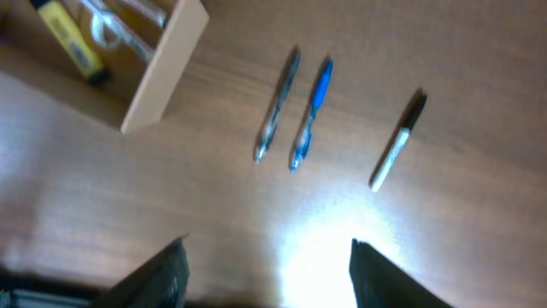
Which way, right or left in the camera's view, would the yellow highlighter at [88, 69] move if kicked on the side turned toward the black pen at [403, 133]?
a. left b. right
a
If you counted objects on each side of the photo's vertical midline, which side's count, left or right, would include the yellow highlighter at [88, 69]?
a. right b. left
b
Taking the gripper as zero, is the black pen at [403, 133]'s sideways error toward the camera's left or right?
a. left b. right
b
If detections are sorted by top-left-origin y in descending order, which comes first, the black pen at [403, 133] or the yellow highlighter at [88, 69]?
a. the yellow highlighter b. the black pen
b
